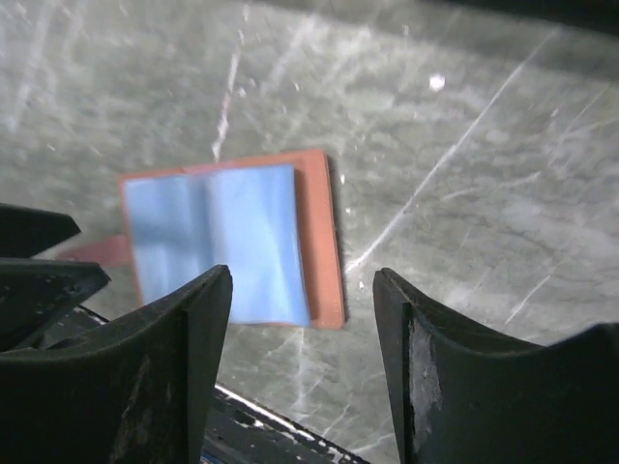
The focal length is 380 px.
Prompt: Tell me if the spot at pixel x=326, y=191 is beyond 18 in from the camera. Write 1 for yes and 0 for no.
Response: 0

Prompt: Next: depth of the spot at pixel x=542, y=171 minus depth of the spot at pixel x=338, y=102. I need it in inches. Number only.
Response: -1.1

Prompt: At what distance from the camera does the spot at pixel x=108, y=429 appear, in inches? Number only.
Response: 2.4

